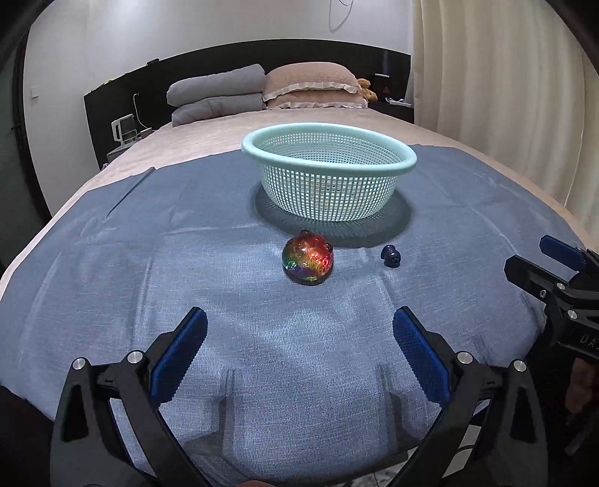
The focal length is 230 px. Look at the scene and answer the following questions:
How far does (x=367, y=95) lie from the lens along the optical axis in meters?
1.48

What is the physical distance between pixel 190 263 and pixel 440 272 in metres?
0.23

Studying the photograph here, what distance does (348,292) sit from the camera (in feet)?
0.57

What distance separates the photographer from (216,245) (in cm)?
22.2

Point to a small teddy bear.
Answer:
(365,90)

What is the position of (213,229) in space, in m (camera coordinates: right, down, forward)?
(-0.092, -0.016, 0.241)

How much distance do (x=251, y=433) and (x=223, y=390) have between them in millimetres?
33

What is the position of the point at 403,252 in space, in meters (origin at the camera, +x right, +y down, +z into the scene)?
(0.100, 0.008, 0.205)

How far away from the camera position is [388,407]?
0.10 m

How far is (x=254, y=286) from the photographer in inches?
7.16

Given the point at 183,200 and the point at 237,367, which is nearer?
the point at 237,367

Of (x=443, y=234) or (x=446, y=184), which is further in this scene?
(x=446, y=184)

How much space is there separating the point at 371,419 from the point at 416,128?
3.349ft

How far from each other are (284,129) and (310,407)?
322mm

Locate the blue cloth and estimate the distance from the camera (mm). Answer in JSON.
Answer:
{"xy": [261, 337], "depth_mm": 147}

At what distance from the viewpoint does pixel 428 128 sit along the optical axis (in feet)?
4.39

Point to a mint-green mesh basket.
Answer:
(330, 172)

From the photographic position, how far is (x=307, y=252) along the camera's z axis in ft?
0.60

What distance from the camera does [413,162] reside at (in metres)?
0.19

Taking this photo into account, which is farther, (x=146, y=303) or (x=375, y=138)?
(x=375, y=138)
